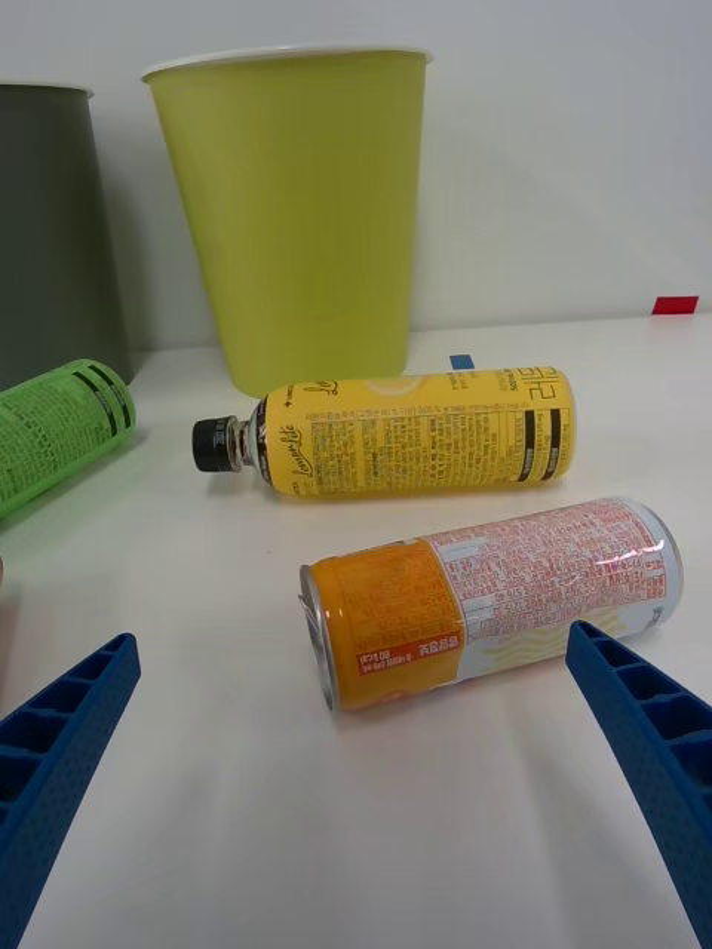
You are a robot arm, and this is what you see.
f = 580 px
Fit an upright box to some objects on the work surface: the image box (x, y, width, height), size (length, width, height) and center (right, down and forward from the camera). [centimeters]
- orange and white can: [301, 498, 381, 212]; [13.1, 3.6, 5.5]; [4.9, 5.2, 21.1] cm

